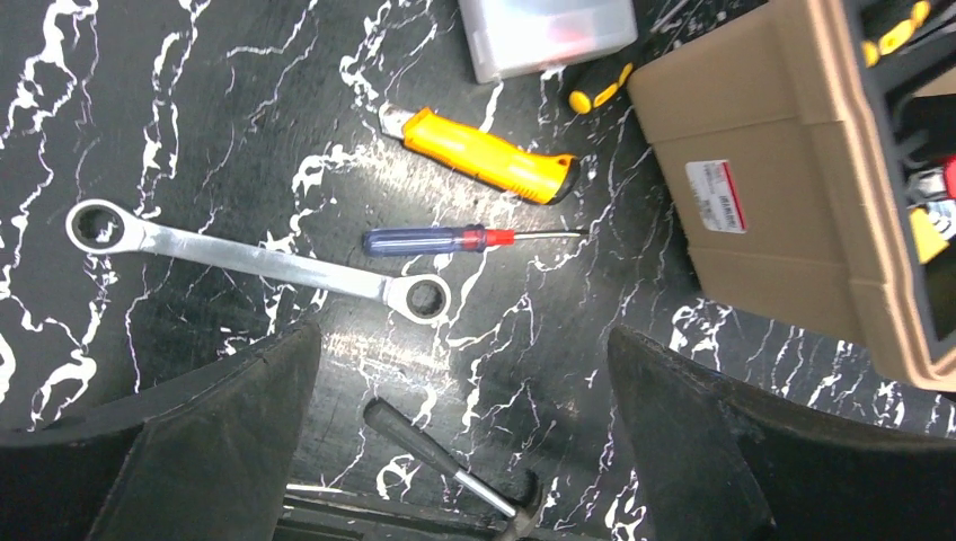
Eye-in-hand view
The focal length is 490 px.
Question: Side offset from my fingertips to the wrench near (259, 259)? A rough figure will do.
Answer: Left 5 inches

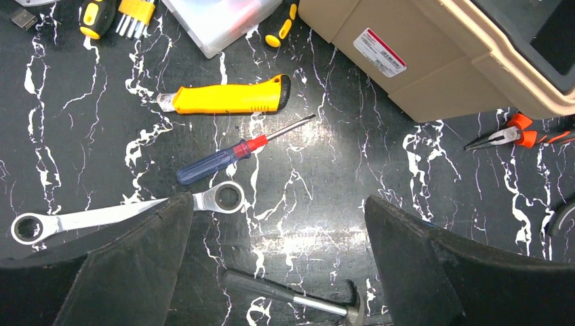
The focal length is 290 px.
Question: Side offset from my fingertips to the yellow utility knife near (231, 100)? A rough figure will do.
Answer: Left 2 inches

